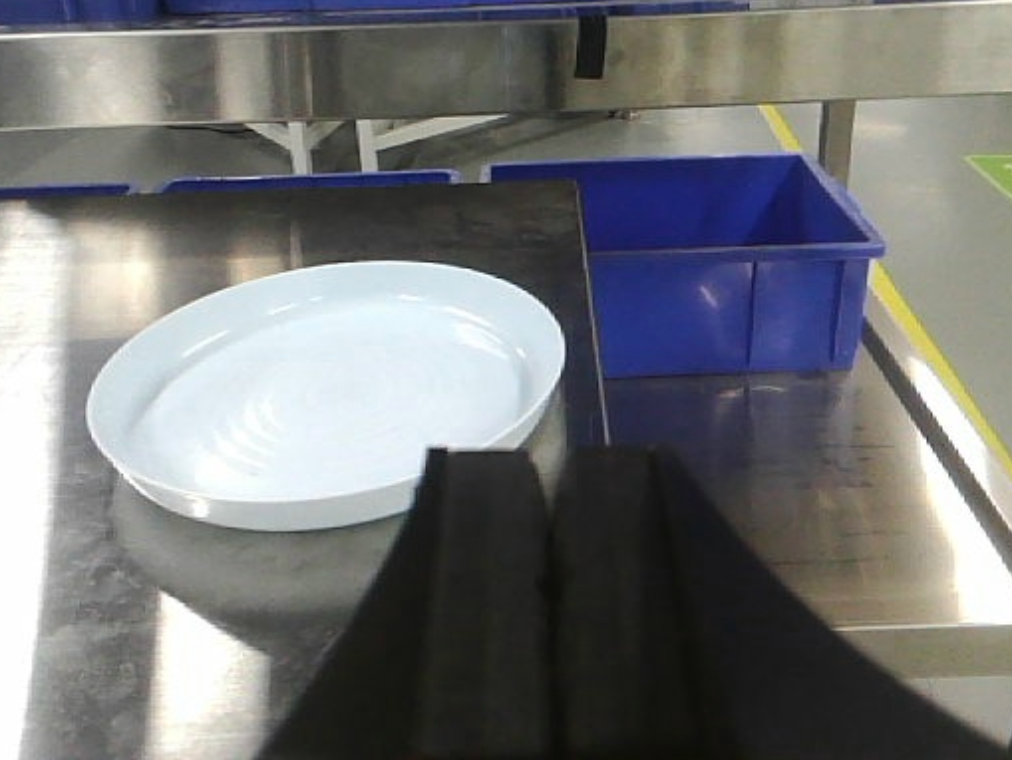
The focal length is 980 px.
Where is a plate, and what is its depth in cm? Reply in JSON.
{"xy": [281, 402], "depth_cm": 39.7}
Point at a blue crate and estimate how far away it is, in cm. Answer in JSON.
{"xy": [728, 261], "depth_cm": 108.9}
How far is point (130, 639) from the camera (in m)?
0.287
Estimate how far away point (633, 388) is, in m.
1.137
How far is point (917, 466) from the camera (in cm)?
98.1
